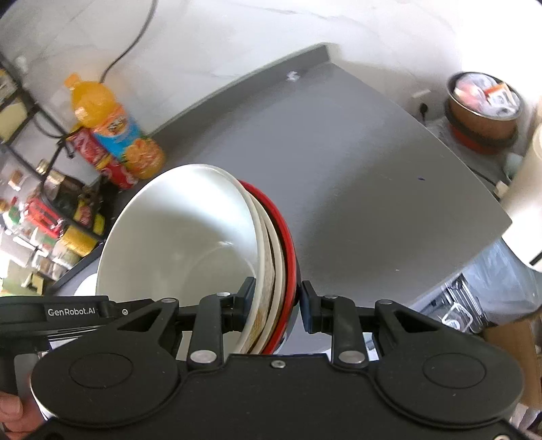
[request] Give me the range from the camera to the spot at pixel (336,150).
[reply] It's 354 mm away.
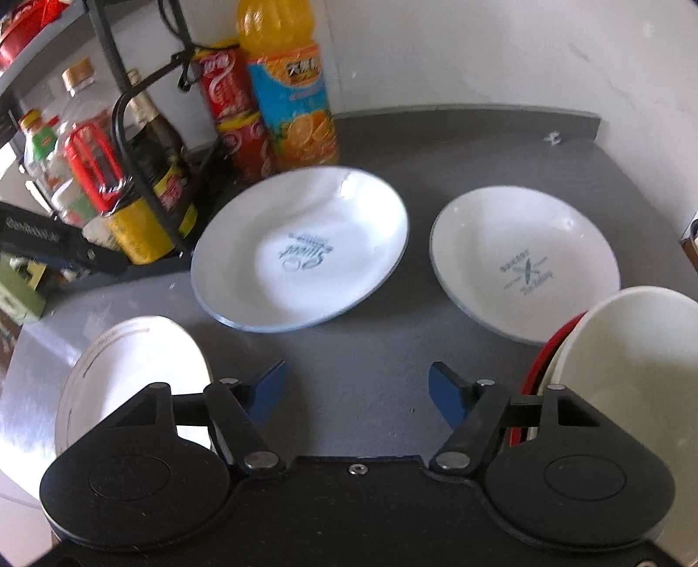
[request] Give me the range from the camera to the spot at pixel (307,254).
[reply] It's 315 mm away.
